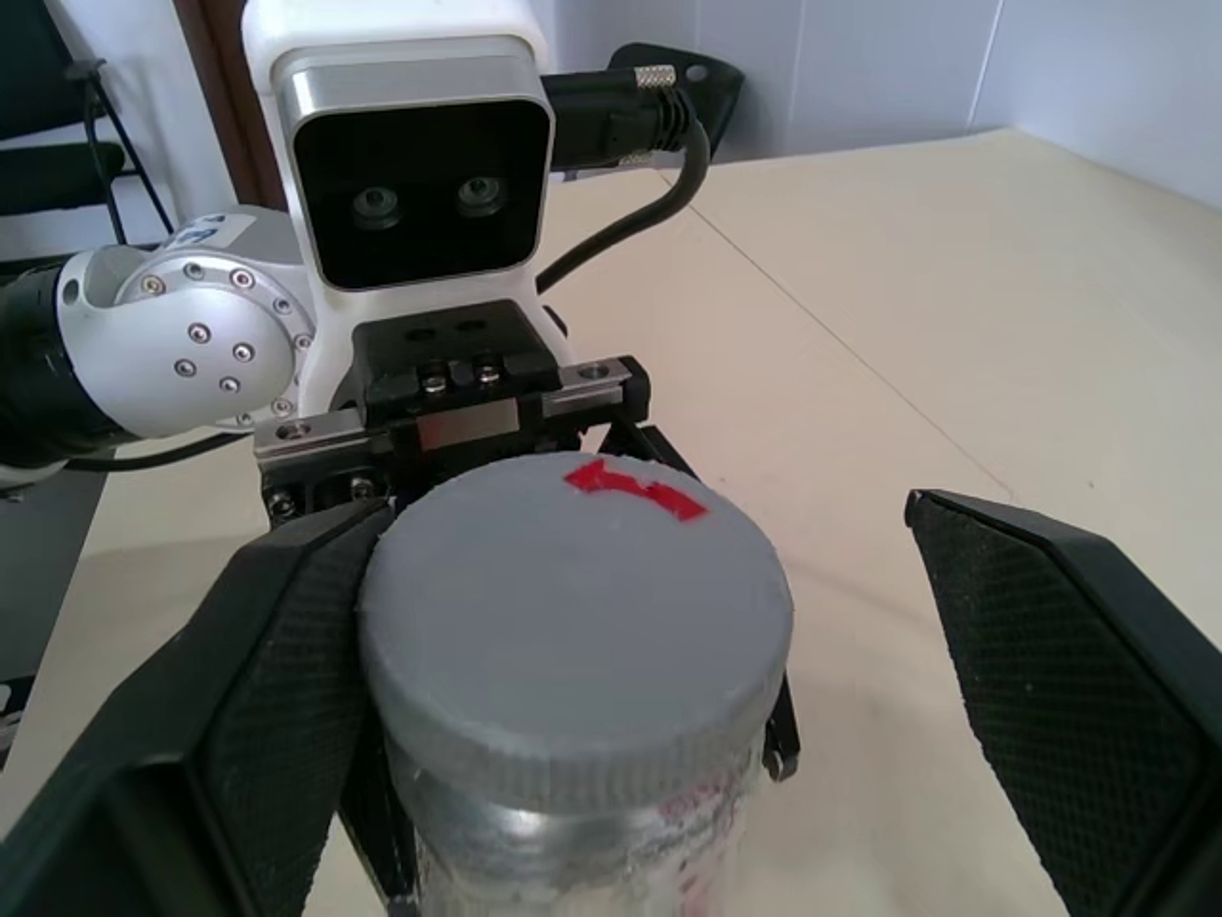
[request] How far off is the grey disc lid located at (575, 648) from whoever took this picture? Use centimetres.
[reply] 7.4
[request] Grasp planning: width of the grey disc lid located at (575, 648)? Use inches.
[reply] 1.7
